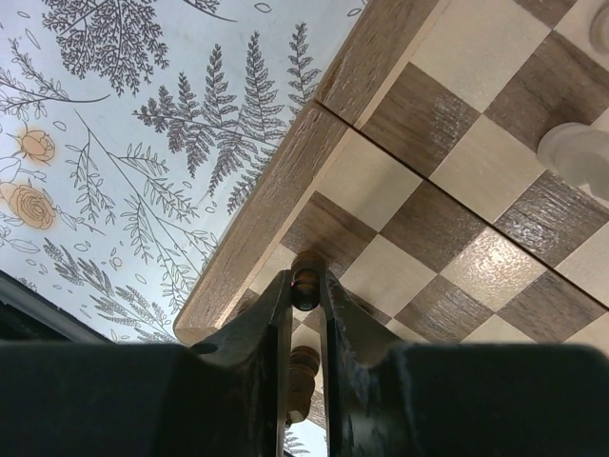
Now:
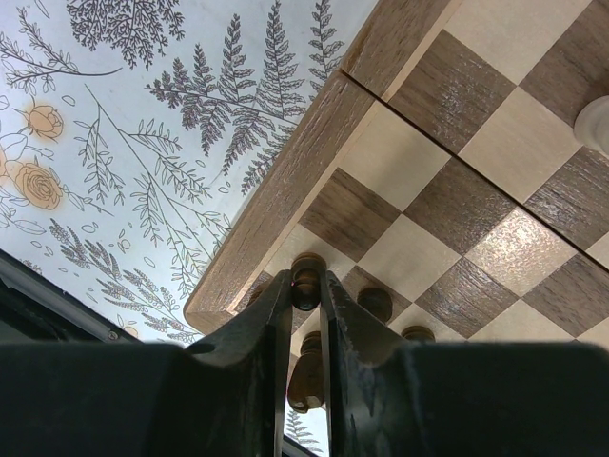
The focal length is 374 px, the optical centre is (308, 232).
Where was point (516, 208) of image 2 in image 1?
[486, 228]
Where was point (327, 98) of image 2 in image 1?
[303, 126]
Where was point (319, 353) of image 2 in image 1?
[303, 368]
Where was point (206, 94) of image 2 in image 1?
[190, 119]
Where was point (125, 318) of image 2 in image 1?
[118, 333]
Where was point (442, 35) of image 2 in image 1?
[409, 67]
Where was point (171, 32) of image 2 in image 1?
[156, 61]
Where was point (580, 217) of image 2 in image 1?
[548, 236]
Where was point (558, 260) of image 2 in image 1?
[529, 277]
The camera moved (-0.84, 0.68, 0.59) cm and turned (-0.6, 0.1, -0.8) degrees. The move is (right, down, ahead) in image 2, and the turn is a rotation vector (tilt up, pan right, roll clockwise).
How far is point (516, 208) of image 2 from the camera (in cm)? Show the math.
Match in image 1: (486, 228)
Lens distortion: small
Corrected for the turn = (486, 228) rotated by (0.6, -0.1, 0.8) degrees = (485, 227)
Disparity in x = 485 - 516 = -31 px
Pixels from centre = 485 - 308 = 177 px
Depth = (focal length × move right - pixels from centre × move ahead) / disparity = (374 × (-0.84) - 177 × 0.59) / (-31) = (-314.16 - 104.43) / (-31) = -418.59 / (-31) = 13.5 cm
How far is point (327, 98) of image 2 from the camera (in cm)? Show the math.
Match in image 1: (303, 126)
Lens distortion: small
Corrected for the turn = (303, 126) rotated by (0.6, -0.1, 0.8) degrees = (304, 122)
Disparity in y = 122 - 98 = 24 px
Pixels from centre = 122 - 232 = -110 px
Depth = (focal length × move down - pixels from centre × move ahead) / disparity = (374 × 0.68 - (-110) × 0.59) / 24 = (254.32 - (-64.9)) / 24 = 319.22 / 24 = 13.3 cm
